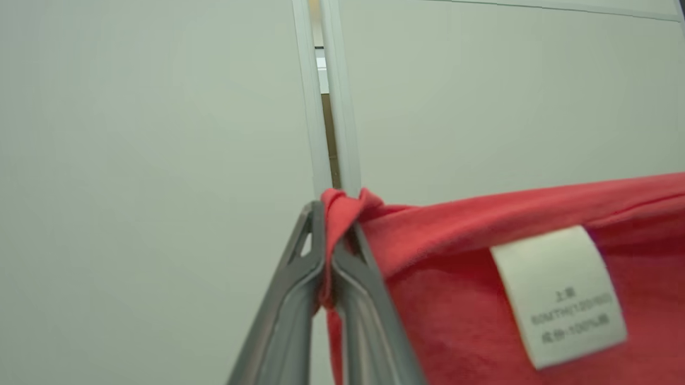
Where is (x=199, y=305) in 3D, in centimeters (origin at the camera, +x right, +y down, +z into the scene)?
(-21.8, 17.4, 51.0)

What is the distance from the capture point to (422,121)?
0.740m

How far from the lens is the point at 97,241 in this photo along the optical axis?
48.4 cm

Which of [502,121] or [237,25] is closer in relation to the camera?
[237,25]

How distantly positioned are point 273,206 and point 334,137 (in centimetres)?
19.9

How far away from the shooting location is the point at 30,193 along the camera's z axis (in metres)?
0.468

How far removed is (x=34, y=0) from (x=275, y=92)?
1.446ft

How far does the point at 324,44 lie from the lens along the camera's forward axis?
2.298ft

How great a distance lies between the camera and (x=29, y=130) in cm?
48.7

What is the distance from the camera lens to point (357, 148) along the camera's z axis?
0.692m

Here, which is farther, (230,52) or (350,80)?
(350,80)

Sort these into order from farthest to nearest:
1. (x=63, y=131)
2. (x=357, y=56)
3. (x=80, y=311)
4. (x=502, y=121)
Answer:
(x=502, y=121) > (x=357, y=56) > (x=63, y=131) > (x=80, y=311)

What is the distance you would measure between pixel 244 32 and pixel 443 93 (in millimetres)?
431

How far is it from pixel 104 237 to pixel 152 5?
1.383 ft

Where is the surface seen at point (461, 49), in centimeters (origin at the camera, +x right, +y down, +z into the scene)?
(26.5, -32.0, 79.0)

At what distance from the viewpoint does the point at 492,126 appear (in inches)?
30.97

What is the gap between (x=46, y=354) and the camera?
44.0cm

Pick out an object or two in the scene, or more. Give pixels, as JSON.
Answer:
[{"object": "white care label", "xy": [560, 297]}]
